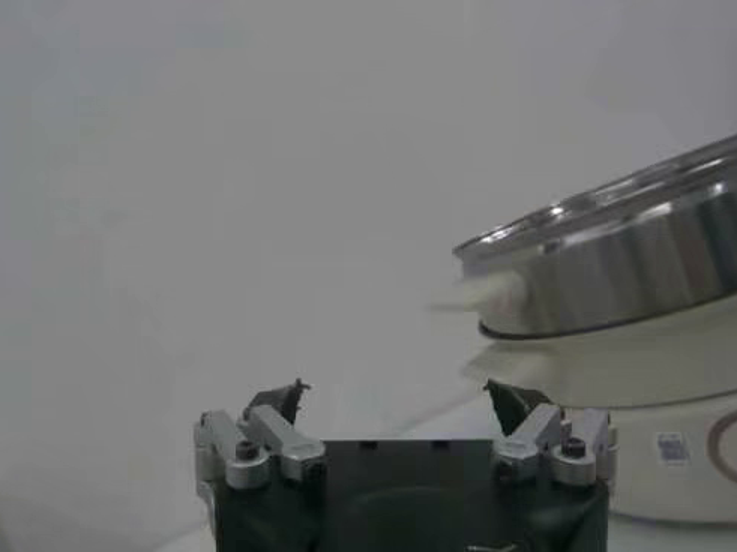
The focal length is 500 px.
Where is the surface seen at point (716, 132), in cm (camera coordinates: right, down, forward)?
(57.3, -23.6, 80.3)

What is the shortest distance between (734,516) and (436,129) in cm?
54.2

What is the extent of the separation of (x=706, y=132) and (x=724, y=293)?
0.685 m

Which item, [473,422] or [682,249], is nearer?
[682,249]

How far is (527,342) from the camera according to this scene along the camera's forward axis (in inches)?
12.95

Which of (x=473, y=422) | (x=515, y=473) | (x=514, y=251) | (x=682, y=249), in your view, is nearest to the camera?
(x=515, y=473)

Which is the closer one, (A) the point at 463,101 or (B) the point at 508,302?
(B) the point at 508,302

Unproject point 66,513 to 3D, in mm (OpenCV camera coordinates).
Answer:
(-393, 310, 637)

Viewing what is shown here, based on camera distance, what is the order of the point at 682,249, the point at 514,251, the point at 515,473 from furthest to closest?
the point at 514,251
the point at 682,249
the point at 515,473

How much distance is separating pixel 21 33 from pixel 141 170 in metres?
0.207

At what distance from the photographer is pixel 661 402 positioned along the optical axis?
294 millimetres

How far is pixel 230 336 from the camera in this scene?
66.0 centimetres

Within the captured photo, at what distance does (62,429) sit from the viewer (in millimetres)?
628

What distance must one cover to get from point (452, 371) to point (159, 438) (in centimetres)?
41.0

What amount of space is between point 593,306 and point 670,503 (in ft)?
0.456

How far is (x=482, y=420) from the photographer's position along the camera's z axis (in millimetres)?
619

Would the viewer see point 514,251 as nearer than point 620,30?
Yes

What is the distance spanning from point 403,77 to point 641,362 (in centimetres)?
51.8

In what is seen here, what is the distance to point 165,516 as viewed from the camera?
25.77 inches

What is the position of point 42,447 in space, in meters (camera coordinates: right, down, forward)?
(-0.416, 0.219, 0.625)

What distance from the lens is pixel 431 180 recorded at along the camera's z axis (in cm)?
69.2

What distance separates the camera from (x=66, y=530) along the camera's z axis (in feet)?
2.092

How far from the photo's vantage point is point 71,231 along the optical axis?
61.7cm
